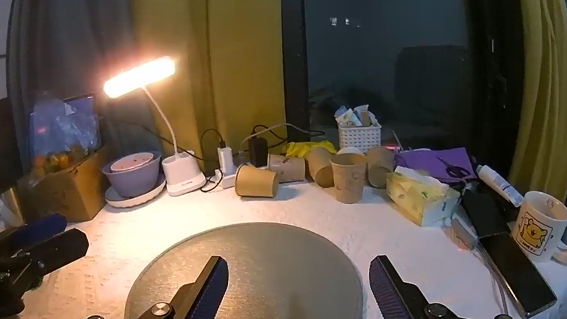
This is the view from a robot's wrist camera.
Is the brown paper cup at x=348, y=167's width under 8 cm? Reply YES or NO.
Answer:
YES
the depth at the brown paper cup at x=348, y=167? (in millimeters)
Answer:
443 mm
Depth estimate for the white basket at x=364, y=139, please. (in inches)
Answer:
22.7 in
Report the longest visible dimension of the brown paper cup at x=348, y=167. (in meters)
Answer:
0.101 m
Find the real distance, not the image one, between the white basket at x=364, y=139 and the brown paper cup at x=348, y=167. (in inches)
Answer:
6.7 in
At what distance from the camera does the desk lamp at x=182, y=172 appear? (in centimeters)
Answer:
59.1 cm
